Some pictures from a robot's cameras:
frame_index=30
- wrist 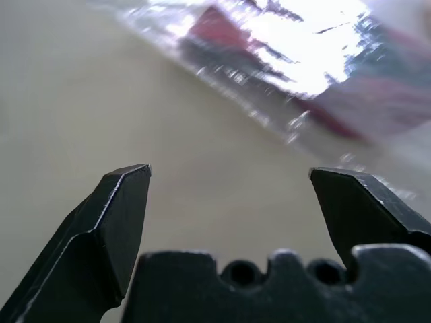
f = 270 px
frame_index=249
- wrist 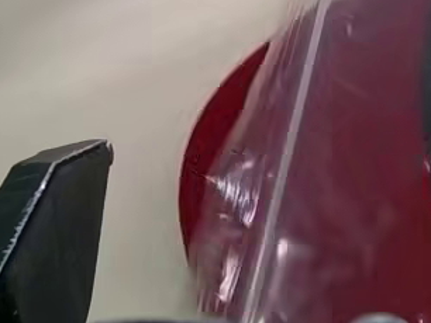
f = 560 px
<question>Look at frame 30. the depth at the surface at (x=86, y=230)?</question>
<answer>5.8 cm.</answer>
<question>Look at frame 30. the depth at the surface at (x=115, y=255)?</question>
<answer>It's 6.4 cm away.</answer>
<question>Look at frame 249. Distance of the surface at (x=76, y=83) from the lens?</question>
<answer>Around 22.7 cm.</answer>
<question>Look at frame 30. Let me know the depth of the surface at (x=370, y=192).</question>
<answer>Approximately 6.7 cm.</answer>
